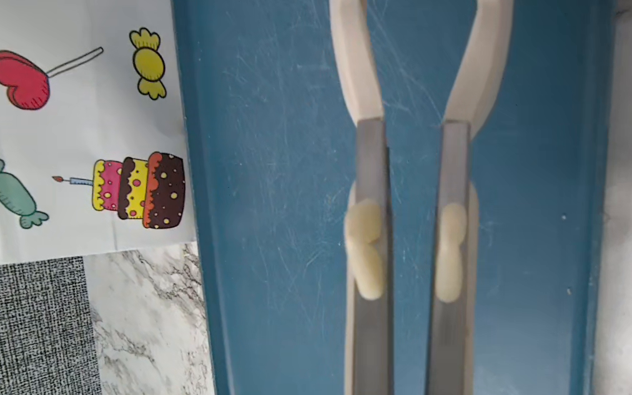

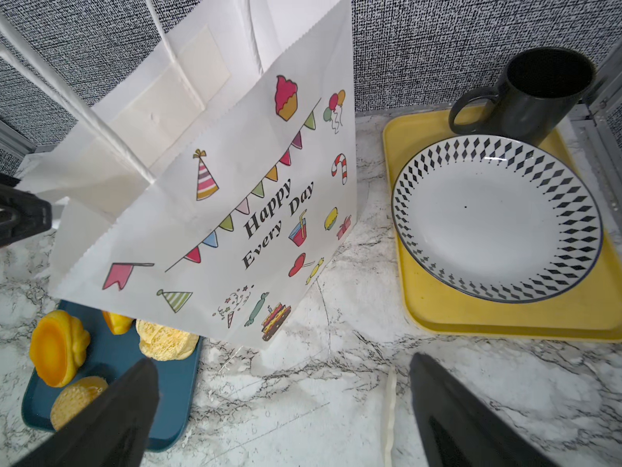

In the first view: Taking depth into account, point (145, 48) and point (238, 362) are 21.0 centimetres apart.
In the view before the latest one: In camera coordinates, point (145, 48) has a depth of 30.2 centimetres.
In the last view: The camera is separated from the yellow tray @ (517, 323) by 31.9 centimetres.
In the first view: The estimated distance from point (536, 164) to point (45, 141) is 26.4 centimetres.
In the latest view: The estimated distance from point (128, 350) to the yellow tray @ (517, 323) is 49.8 centimetres.
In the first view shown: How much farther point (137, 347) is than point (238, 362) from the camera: 17.0 centimetres.
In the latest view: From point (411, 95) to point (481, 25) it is 10.9 centimetres.
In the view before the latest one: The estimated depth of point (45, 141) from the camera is 27.7 centimetres.
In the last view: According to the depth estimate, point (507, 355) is 30.8 centimetres from the camera.
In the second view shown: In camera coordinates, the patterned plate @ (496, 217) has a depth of 36.2 centimetres.
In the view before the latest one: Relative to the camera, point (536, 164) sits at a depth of 14.5 centimetres.
